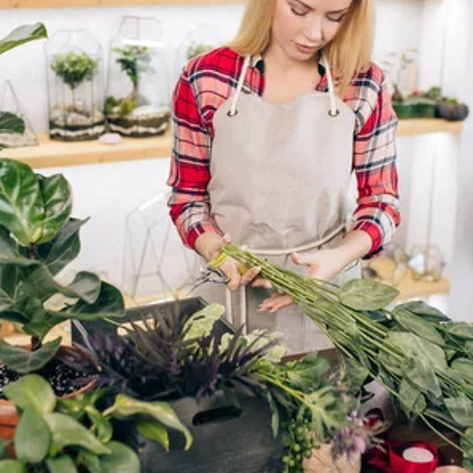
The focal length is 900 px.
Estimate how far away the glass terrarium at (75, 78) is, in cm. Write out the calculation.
Edges: (73, 29), (78, 140)
True size: about 38.4 cm
Apparent size = sqrt((78 - 73)^2 + (140 - 29)^2) = 111 px
Distance = focal length * true size / apparent size = 900 * 38.4 / 111 = 311.4 cm
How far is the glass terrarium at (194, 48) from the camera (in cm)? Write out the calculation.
Edges: (174, 61), (219, 30)
True size: about 19.7 cm
Apparent size = sqrt((219 - 174)^2 + (61 - 30)^2) = 55 px
Distance = focal length * true size / apparent size = 900 * 19.7 / 55 = 322.4 cm
